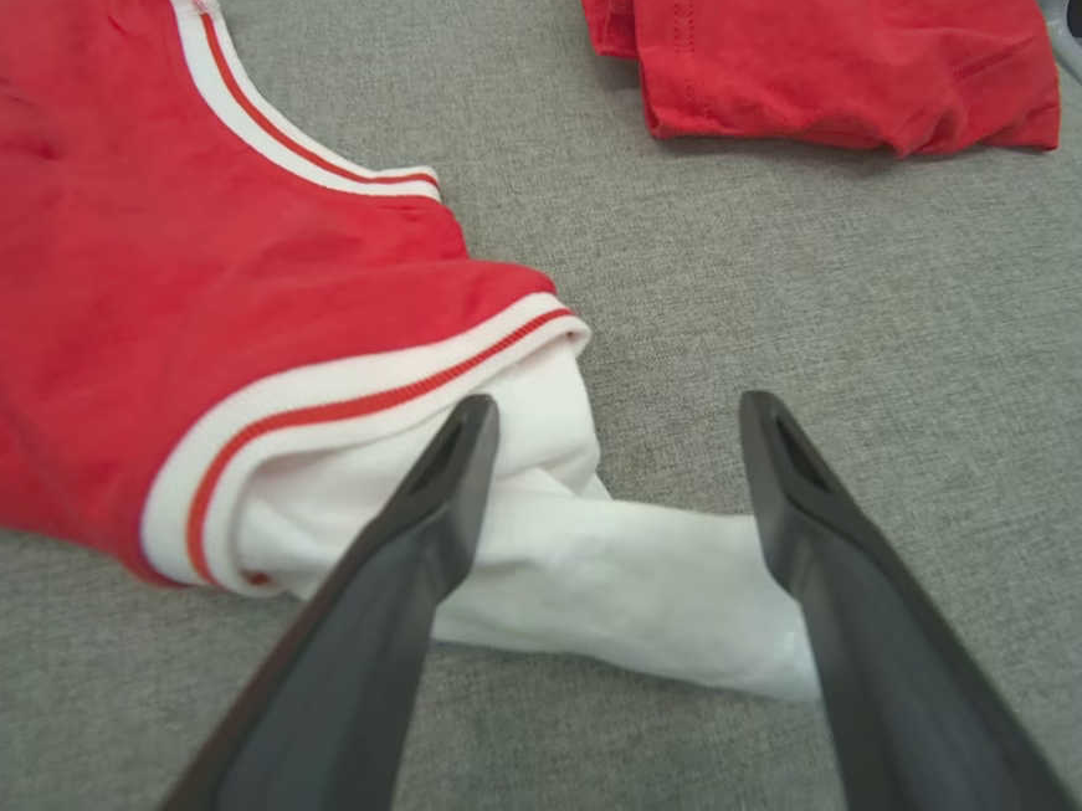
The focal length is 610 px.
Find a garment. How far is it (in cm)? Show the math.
Position in the image: (824, 30)
Endpoints: (590, 36), (1046, 36)
Apparent size = 1046 - 590 = 456 px
True size: about 14.8 cm
Distance from the camera = focal length * true size / apparent size = 610 * 14.8 / 456 = 19.8 cm
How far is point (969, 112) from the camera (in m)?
0.195
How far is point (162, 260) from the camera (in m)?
0.130
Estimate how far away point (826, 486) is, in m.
0.083
